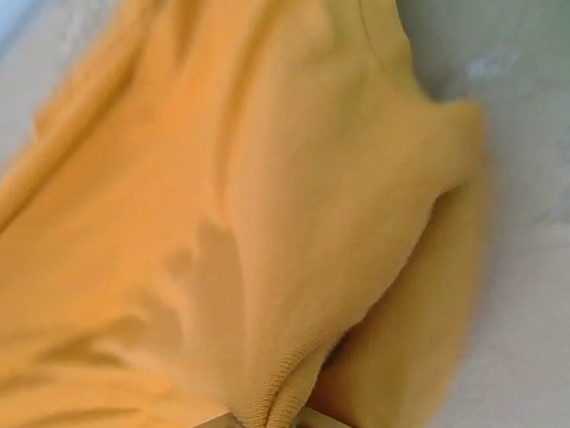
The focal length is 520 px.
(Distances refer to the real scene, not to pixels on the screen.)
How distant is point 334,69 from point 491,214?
103 millimetres

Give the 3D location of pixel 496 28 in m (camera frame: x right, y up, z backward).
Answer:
(0.100, 0.088, -0.253)

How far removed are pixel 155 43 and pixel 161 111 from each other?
0.051 meters

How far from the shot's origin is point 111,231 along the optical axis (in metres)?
0.359

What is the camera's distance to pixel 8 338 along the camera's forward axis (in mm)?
382

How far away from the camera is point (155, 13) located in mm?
364

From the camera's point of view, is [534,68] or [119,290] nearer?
[534,68]

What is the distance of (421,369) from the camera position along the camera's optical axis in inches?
9.24

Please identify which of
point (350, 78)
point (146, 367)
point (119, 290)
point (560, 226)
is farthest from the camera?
point (119, 290)

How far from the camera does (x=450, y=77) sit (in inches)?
10.31

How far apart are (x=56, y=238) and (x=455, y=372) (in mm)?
294

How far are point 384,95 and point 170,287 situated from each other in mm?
170

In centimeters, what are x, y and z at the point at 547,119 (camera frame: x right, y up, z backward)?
(11.6, 4.2, -23.4)

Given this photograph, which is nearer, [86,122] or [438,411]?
[438,411]

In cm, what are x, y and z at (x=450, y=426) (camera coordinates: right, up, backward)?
(7.8, -9.9, -23.7)

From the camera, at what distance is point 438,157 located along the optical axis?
23.3cm

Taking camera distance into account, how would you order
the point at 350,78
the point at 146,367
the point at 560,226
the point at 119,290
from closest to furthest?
1. the point at 560,226
2. the point at 350,78
3. the point at 146,367
4. the point at 119,290

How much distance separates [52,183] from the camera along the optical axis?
0.382 meters

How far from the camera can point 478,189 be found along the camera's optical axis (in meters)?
0.242

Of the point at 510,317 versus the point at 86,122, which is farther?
the point at 86,122

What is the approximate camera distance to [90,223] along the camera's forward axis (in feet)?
1.208

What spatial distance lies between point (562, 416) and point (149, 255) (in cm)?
24.7
